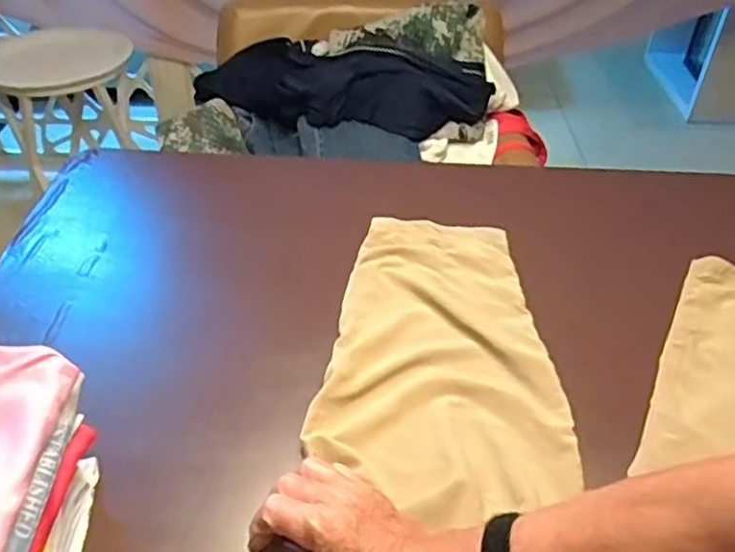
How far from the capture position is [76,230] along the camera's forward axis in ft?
2.67

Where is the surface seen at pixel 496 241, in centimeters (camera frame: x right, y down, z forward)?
(15.3, -4.1, 80.9)

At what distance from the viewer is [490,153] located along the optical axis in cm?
130.9

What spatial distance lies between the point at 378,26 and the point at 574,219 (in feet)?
1.97

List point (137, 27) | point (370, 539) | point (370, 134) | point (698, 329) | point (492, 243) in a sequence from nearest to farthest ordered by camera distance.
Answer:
point (370, 539), point (698, 329), point (492, 243), point (370, 134), point (137, 27)

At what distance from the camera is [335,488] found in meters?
0.49

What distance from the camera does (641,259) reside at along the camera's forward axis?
3.221ft

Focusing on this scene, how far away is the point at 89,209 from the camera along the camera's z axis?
85.0 cm

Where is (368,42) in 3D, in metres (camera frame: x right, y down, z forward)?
(0.001, -0.446, 1.292)

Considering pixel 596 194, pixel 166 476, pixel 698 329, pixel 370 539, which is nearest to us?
pixel 370 539

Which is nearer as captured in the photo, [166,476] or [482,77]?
[166,476]

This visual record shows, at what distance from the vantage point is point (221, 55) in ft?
5.00

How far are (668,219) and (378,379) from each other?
557mm

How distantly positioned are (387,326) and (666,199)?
50.5 cm

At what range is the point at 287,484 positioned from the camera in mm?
500

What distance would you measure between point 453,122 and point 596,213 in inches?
15.87

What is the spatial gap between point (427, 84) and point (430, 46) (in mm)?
76

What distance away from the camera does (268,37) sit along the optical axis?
1412mm

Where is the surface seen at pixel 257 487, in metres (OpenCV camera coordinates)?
(-0.091, 0.173, 0.548)

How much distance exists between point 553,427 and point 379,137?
767 millimetres

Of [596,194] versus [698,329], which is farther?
[596,194]

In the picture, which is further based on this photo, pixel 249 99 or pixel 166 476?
pixel 249 99

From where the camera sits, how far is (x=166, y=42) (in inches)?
83.26
